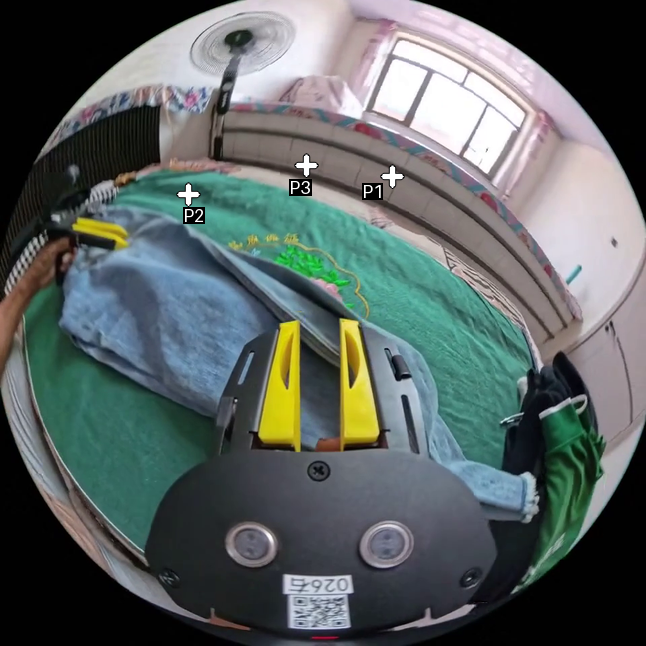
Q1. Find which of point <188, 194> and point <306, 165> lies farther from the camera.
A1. point <306, 165>

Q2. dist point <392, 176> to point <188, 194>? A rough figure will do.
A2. 151 cm

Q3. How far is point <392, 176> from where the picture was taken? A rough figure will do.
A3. 125 cm

